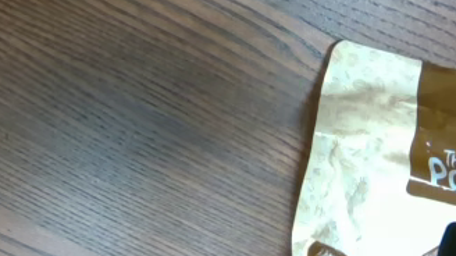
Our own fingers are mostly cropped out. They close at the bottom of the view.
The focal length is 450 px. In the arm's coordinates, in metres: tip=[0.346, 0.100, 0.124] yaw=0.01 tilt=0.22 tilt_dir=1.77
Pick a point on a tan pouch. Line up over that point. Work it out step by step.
Tan pouch: at (448, 145)
Where the gripper would land: (199, 93)
Gap right in the image ≈ 0.115 m
Gap up in the image ≈ -0.017 m
Image right, in the arm's axes = (cos(yaw), sin(yaw)) = (cos(0.01), sin(0.01)) = (1.000, 0.010)
Image up, in the arm's axes = (-sin(yaw), cos(yaw)) = (-0.010, 1.000)
Move = gap right × image right + gap up × image up = 0.115 × (1.000, 0.010) + (-0.017) × (-0.010, 1.000) = (0.115, -0.016) m
Goal = tip + move = (0.346, 0.100) + (0.115, -0.016) = (0.461, 0.084) m
Distance to move = √(0.115² + (-0.016)²) = 0.116 m
Lined up before the move (within 0.02 m)? 0.116 ≥ 0.02, so no
